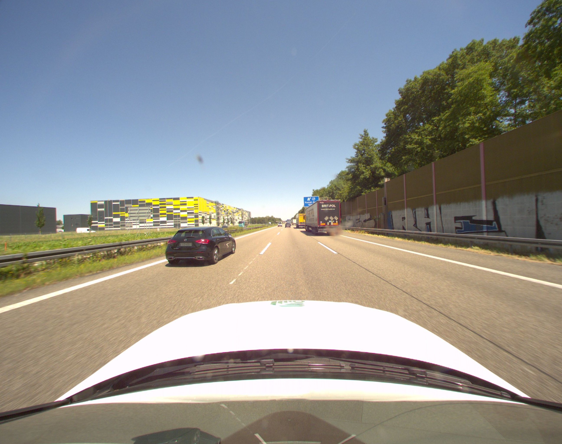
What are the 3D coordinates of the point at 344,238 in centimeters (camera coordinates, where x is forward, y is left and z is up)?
(1927, -545, -163)

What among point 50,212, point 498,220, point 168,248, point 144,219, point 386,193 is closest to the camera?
point 168,248

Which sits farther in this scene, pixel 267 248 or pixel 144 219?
pixel 144 219

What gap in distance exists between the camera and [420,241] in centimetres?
1502

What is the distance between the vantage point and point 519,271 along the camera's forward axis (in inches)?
242

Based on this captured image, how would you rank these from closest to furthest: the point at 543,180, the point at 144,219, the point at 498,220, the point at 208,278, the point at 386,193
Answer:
the point at 208,278
the point at 543,180
the point at 498,220
the point at 386,193
the point at 144,219

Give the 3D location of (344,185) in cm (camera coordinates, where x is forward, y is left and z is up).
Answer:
(6498, -1842, 1064)

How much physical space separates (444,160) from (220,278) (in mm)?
17360

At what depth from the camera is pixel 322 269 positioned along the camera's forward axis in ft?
22.3

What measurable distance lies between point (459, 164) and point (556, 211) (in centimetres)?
592

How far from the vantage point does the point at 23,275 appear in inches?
253

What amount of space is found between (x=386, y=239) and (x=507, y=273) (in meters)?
12.8

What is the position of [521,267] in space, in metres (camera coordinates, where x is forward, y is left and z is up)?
(6.68, -7.51, -1.46)

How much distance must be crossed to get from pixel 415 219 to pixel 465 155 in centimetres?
669

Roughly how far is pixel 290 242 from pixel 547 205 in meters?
13.7

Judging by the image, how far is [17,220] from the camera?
6254 centimetres

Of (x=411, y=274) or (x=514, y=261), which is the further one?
(x=514, y=261)

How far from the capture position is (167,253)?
5.45 meters

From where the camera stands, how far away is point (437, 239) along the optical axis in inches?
631

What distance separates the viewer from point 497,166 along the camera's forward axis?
11436mm

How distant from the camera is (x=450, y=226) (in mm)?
14838

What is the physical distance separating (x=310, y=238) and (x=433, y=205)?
34.5 feet

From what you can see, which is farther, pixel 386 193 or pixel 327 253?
pixel 386 193
